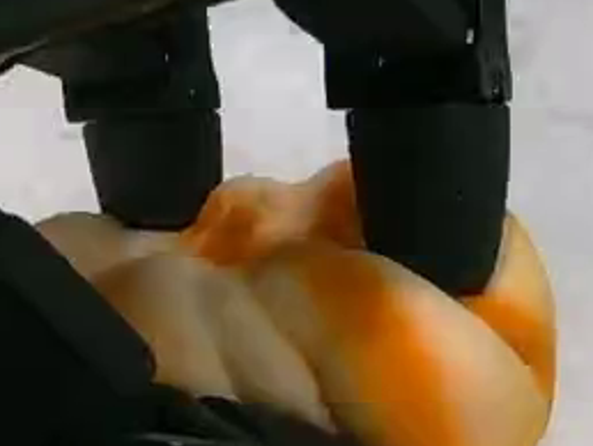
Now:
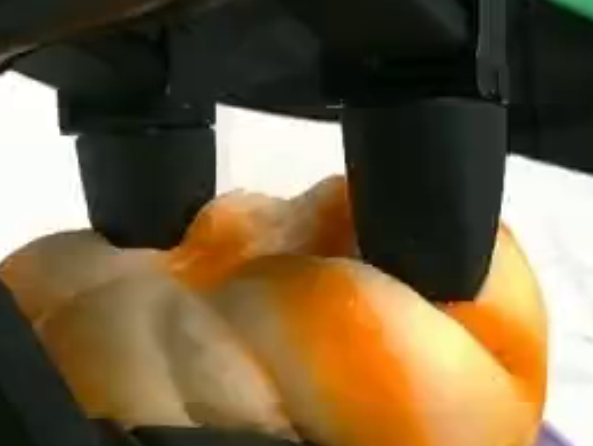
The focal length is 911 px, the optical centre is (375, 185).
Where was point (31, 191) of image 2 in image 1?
out of view
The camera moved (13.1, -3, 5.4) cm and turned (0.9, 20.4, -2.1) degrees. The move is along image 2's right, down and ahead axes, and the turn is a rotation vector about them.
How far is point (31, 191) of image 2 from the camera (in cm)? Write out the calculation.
In image 1: out of view, so can't triangulate
Depth ≈ 35.5 cm
